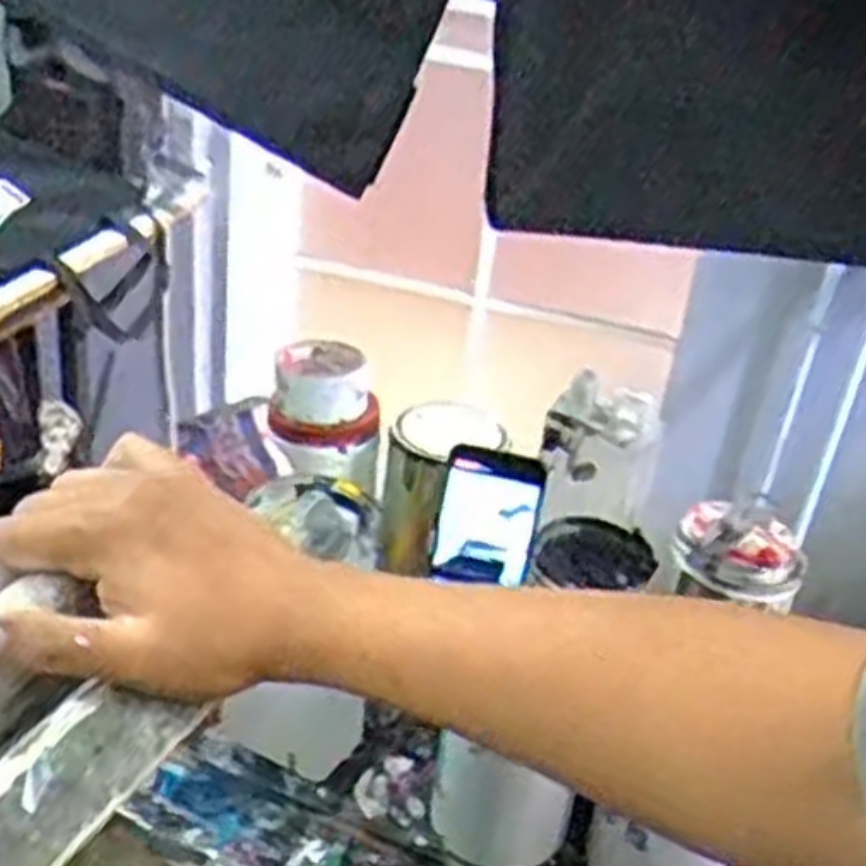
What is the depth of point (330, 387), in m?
1.042
